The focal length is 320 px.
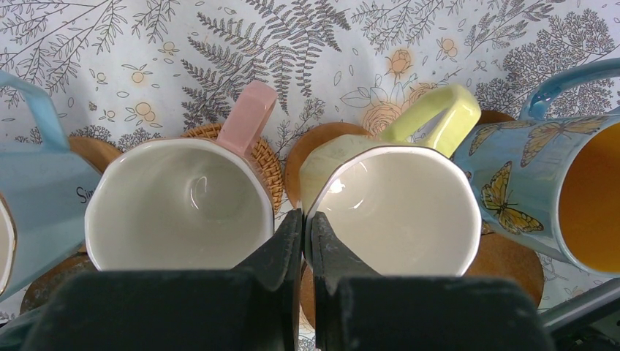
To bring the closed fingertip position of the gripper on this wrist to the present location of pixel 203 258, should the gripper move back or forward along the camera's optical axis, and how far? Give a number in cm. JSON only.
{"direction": "forward", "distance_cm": 5.5}

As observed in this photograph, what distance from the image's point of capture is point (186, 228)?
215 mm

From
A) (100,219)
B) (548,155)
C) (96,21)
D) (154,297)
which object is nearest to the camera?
(154,297)

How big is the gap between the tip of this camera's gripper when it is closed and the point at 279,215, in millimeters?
123

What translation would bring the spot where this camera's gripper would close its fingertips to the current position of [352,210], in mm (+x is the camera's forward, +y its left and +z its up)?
(51, -28, -2)

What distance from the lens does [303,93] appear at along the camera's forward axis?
0.258 metres

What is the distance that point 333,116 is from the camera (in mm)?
263

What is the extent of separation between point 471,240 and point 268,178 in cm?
15.8

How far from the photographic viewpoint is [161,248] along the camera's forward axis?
0.590 feet

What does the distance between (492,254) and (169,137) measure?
0.980 ft

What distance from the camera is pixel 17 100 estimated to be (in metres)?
0.234

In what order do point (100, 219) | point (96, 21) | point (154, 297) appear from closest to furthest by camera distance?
point (154, 297) < point (100, 219) < point (96, 21)

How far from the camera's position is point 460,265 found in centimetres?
14.9

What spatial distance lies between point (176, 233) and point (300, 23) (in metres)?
0.184

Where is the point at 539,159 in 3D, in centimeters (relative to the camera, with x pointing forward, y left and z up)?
(16.8, -12.3, 1.1)

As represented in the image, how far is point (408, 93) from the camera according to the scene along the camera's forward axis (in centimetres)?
26.8

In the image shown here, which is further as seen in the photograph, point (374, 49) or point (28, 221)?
point (374, 49)

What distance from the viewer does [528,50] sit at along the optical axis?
275 millimetres

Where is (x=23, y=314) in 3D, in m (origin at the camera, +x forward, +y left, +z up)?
(0.224, 0.207, -0.097)

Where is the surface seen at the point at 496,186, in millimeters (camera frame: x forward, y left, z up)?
(194, -115, -5)

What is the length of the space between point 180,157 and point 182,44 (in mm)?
109

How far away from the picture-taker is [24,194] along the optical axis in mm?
143

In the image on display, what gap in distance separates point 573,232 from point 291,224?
0.671 feet

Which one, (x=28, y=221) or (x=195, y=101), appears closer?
(x=28, y=221)

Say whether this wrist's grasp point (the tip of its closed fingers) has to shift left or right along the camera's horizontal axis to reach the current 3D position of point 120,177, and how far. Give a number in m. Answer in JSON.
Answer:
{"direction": "left", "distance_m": 0.084}

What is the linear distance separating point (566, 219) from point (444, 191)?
0.441 ft

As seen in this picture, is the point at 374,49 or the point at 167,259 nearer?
the point at 167,259
